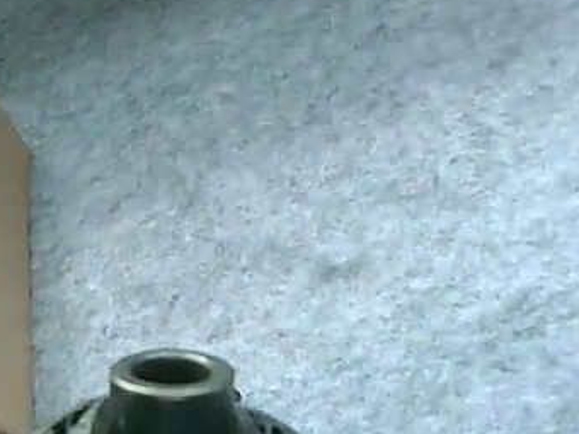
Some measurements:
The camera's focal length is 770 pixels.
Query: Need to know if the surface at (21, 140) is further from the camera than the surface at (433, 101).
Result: Yes.
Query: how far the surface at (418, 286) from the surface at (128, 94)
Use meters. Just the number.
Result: 0.162
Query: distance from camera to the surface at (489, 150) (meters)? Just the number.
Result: 0.248
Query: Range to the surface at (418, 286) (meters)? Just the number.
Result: 0.224
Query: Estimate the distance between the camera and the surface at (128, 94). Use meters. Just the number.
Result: 0.324
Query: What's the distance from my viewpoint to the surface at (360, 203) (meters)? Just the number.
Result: 0.249
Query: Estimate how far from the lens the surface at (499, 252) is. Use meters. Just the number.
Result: 0.223
